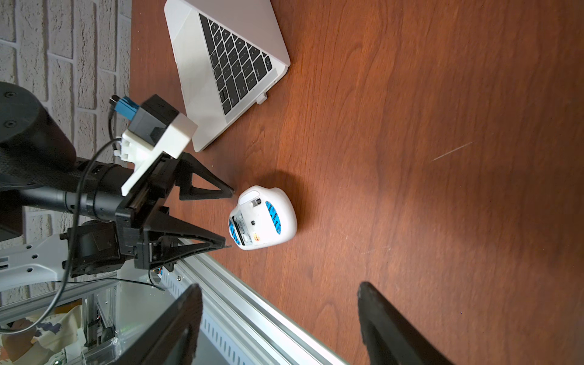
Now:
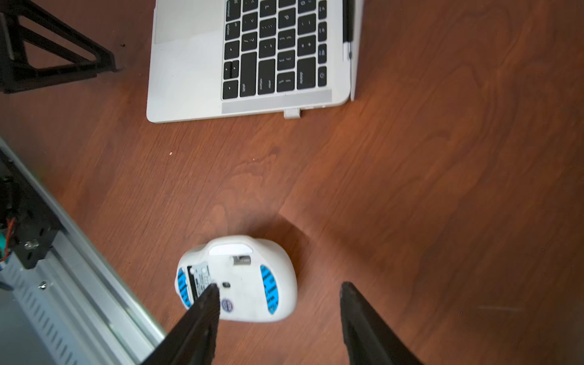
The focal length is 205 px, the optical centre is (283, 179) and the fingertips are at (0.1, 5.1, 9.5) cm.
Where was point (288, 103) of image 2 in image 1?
[257, 93]
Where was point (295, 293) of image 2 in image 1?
[293, 214]
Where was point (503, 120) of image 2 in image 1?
[395, 6]
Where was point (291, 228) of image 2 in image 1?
[286, 175]
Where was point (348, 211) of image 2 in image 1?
[316, 141]
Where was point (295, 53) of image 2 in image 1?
[250, 60]
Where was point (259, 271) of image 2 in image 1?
[265, 206]
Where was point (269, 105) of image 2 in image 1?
[248, 101]
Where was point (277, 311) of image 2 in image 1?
[282, 231]
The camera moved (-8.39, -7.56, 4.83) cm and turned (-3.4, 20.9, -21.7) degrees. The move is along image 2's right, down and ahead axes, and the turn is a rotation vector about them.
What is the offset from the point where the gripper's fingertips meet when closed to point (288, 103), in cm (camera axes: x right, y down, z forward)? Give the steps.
Same point in image 1: (257, 93)
Lens distortion: small
With the camera's turn undone = (257, 93) rotated by (3.4, -20.9, 21.7) degrees = (216, 51)
Parallax in x = 216 - 288 = -72 px
Pixels from centre = 216 - 283 = -67 px
Depth = (focal length · move right - pixels from centre · move ahead) / parallax = (205 · (-8.39) - (-67) · 4.83) / (-72) = (-1719.95 - (-323.61)) / (-72) = -1396.34 / (-72) = 19.4 cm
Right of the camera ≈ 0.5 cm
Down from the camera ≈ -6.7 cm
From the fingertips = (right, down, depth) - fingertips = (0.5, -6.7, 19.4) - (0.1, 5.1, 9.5) = (0.4, -11.8, 9.9) cm
Between the fingers? no
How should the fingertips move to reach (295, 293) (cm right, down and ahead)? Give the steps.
Same point in image 1: (293, 214)
Lens distortion: small
With the camera's turn undone = (293, 214) rotated by (3.4, -20.9, 21.7) degrees = (206, 190)
Parallax in y = 190 - 293 = -103 px
Pixels from centre = 190 - 179 = 11 px
Depth = (focal length · move down - pixels from centre · move ahead) / parallax = (205 · (-7.56) - 11 · 4.83) / (-103) = (-1549.8 - 53.13) / (-103) = -1602.93 / (-103) = 15.6 cm
Right of the camera ≈ 0.9 cm
Down from the camera ≈ 8.1 cm
From the fingertips = (right, down, depth) - fingertips = (0.9, 8.1, 15.6) - (0.1, 5.1, 9.5) = (0.8, 3.0, 6.1) cm
Between the fingers? no
